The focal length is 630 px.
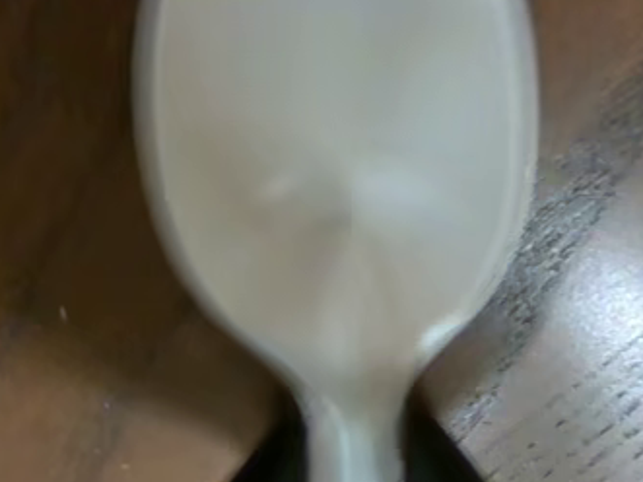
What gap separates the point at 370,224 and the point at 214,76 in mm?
25

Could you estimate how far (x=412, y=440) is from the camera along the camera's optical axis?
8.8 cm

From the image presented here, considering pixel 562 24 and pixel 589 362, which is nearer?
pixel 562 24

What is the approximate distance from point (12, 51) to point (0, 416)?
56mm

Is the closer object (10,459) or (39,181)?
(39,181)

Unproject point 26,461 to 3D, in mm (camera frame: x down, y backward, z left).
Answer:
(35, -100, 46)

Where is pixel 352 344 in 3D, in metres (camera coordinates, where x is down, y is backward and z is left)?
(0.014, -0.085, -0.004)

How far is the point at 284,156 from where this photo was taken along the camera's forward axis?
0.073 meters

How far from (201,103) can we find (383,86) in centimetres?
2.1

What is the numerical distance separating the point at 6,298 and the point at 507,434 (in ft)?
0.241

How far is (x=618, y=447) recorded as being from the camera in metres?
0.094

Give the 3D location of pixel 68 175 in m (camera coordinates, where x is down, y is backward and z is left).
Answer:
(-0.008, -0.077, 0.030)

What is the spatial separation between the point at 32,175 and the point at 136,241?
0.048ft

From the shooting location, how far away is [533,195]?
0.075m

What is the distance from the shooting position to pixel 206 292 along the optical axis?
0.083 metres

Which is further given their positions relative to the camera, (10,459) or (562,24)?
(10,459)

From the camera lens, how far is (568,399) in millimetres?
90

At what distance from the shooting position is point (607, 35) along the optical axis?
0.218ft

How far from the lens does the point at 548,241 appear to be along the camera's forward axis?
0.078 meters

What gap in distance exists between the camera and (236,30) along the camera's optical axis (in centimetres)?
6.7
